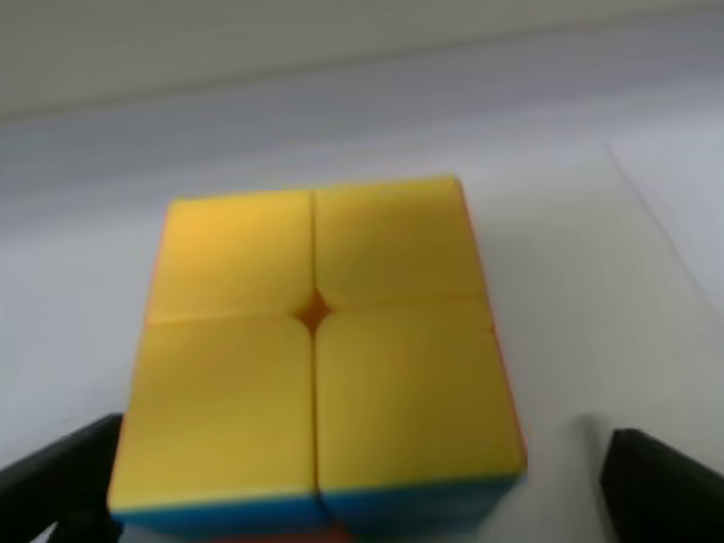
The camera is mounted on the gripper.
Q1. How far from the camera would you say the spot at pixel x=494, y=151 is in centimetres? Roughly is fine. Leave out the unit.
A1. 21

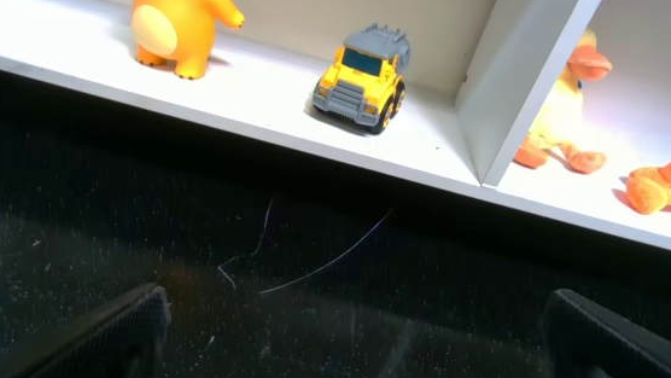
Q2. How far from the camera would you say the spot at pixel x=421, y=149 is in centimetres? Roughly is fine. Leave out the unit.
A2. 33

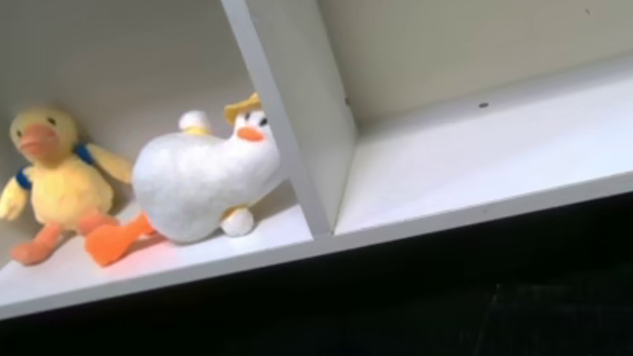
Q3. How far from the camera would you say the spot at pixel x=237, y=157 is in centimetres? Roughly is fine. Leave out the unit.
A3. 38

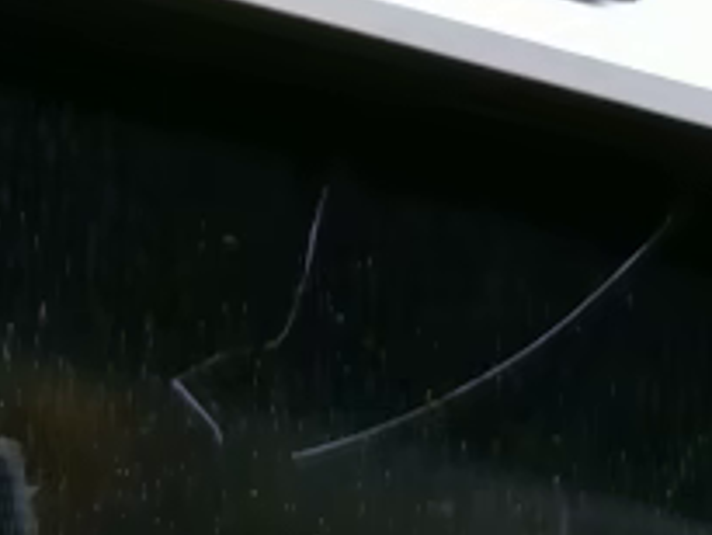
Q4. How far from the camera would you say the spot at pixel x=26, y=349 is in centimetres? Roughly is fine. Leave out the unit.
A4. 31

